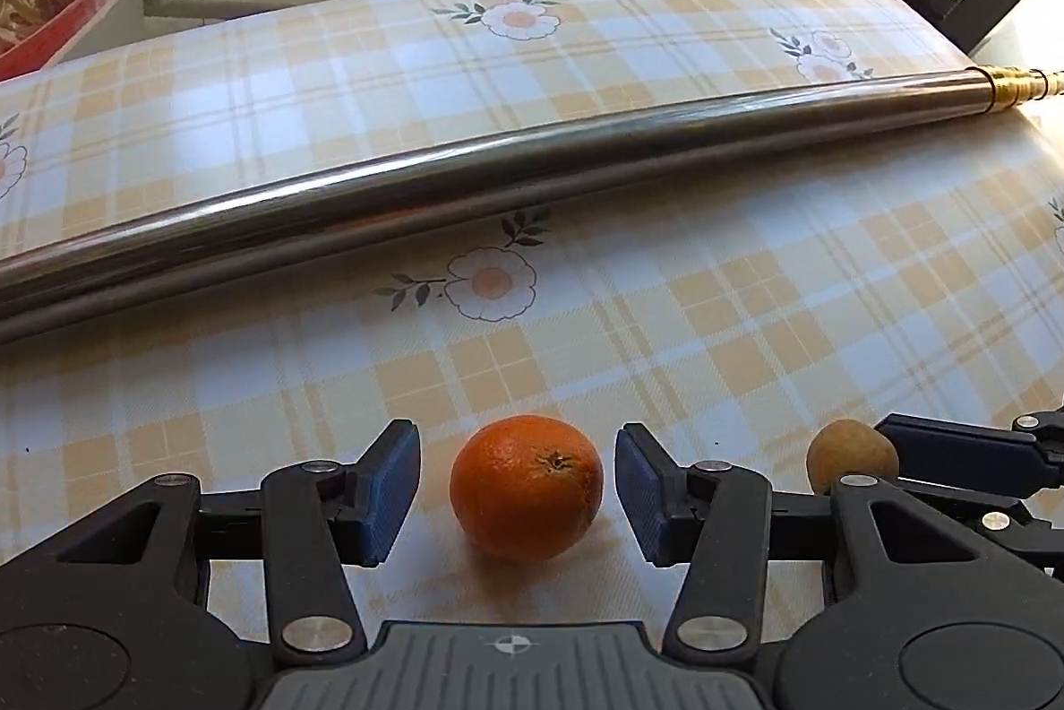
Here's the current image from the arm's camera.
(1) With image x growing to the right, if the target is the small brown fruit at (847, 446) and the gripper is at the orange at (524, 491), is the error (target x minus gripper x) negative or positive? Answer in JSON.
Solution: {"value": "positive"}
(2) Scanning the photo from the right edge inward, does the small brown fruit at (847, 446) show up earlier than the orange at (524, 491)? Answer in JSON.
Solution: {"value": "yes"}
